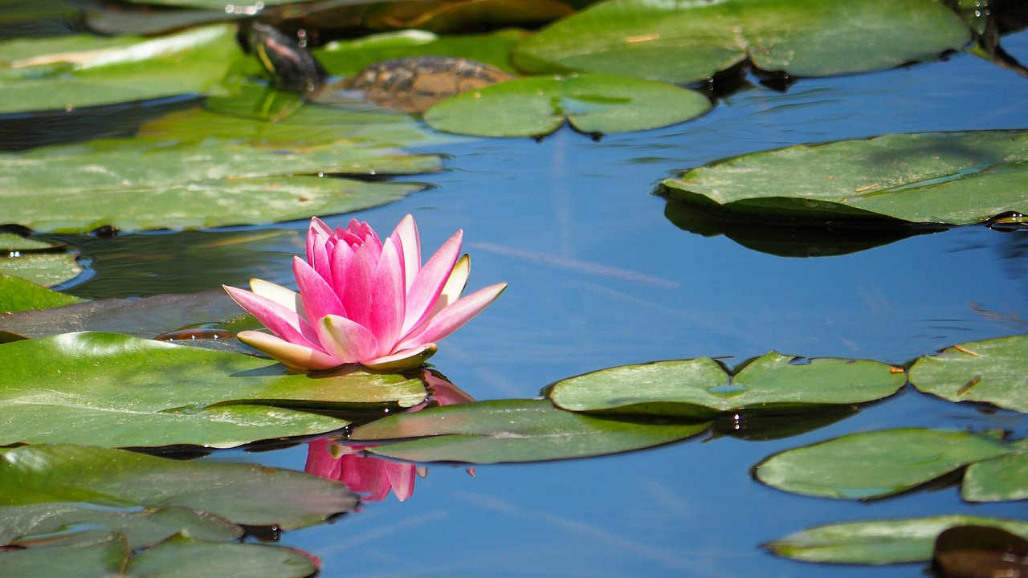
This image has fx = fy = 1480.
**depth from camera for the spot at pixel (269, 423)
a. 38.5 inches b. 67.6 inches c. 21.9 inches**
c.

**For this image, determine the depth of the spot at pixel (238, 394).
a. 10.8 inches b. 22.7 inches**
b.

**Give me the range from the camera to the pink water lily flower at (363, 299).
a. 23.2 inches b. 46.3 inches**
a.

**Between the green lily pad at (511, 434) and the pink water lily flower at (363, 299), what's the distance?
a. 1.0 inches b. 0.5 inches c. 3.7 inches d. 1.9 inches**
c.

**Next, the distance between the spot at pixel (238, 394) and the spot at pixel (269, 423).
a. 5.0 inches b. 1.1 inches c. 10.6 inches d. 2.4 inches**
b.

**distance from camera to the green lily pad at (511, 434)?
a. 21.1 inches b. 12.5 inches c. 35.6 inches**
a.

